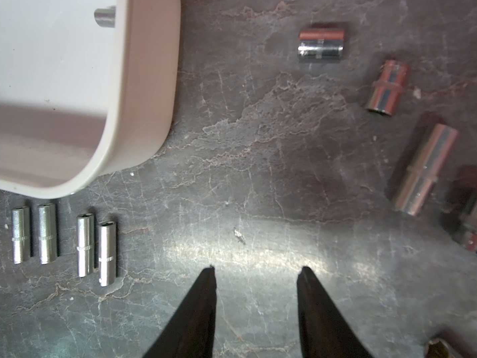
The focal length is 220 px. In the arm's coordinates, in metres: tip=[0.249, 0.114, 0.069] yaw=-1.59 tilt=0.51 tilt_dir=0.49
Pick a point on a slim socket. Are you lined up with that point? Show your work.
Slim socket: pixel (85, 219)
Spot straight below the gripper: (278, 232)
Gap right in the image ≈ -0.156 m
Gap up in the image ≈ -0.003 m
Image right, in the arm's axes = (cos(yaw), sin(yaw)) = (cos(-1.59), sin(-1.59)) = (-0.019, -1.000)
Image up, in the arm's axes = (-sin(yaw), cos(yaw)) = (1.000, -0.019)
Move = gap right × image right + gap up × image up = -0.156 × (-0.019, -1.000) + (-0.003) × (1.000, -0.019) = (0.000, 0.156) m
New position = tip + move = (0.249, 0.114) + (0.000, 0.156) = (0.249, 0.270) m
Distance to move = √(0.000² + 0.156²) = 0.156 m
Lined up (within 0.02 m)? 0.156 ≥ 0.02, so no
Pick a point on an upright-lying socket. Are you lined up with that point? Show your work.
Upright-lying socket: pixel (422, 170)
Spot straight below the gripper: (278, 232)
Gap right in the image ≈ 0.080 m
Gap up in the image ≈ 0.043 m
Image right, in the arm's axes = (cos(yaw), sin(yaw)) = (cos(-1.59), sin(-1.59)) = (-0.019, -1.000)
Image up, in the arm's axes = (-sin(yaw), cos(yaw)) = (1.000, -0.019)
Move = gap right × image right + gap up × image up = 0.080 × (-0.019, -1.000) + 0.043 × (1.000, -0.019) = (0.041, -0.081) m
New position = tip + move = (0.249, 0.114) + (0.041, -0.081) = (0.290, 0.033) m
Distance to move = √(0.041² + (-0.081)²) = 0.091 m
Lined up (within 0.02 m)? 0.091 ≥ 0.02, so no
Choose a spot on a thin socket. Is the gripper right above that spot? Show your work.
Thin socket: pixel (20, 214)
Spot straight below the gripper: (278, 232)
Gap right in the image ≈ -0.229 m
Gap up in the image ≈ -0.003 m
Image right, in the arm's axes = (cos(yaw), sin(yaw)) = (cos(-1.59), sin(-1.59)) = (-0.019, -1.000)
Image up, in the arm's axes = (-sin(yaw), cos(yaw)) = (1.000, -0.019)
Move = gap right × image right + gap up × image up = -0.229 × (-0.019, -1.000) + (-0.003) × (1.000, -0.019) = (0.001, 0.229) m
New position = tip + move = (0.249, 0.114) + (0.001, 0.229) = (0.250, 0.343) m
Distance to move = √(0.001² + 0.229²) = 0.229 m
Lined up (within 0.02 m)? 0.229 ≥ 0.02, so no
